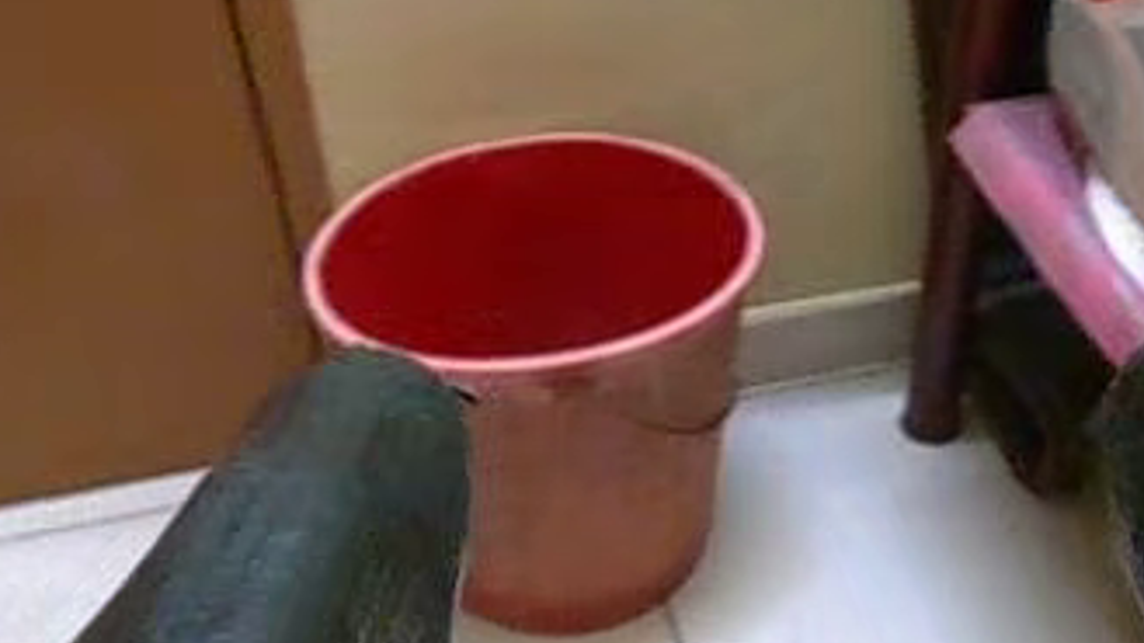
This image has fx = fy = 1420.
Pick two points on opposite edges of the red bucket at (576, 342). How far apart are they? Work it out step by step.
Actual span ≈ 34.3 cm
Edges: (474, 148), (693, 563)
Span in the image = √((693 - 474)² + (563 - 148)²) = 469 px
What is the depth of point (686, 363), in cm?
89.3
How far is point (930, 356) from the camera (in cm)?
113.4
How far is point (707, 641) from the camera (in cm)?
103.4
